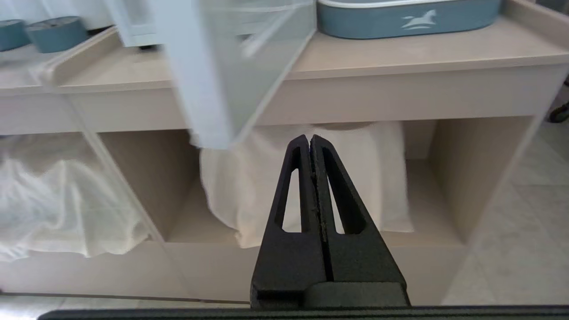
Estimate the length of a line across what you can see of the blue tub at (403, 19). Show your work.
Real size ≈ 31.9 cm
Edge pixels: (318, 19), (494, 19)
Size in the image = 494 − 318 = 176 px
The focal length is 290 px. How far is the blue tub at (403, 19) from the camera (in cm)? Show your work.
Depth = focal length × real size / size in the image = 290 × 31.9 / 176 = 52.6 cm
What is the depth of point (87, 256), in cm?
83.9
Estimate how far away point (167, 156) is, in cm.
84.4
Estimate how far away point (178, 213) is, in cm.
89.8
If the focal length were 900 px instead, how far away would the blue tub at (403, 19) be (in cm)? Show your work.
Depth = focal length × real size / size in the image = 900 × 31.9 / 176 = 163.1 cm
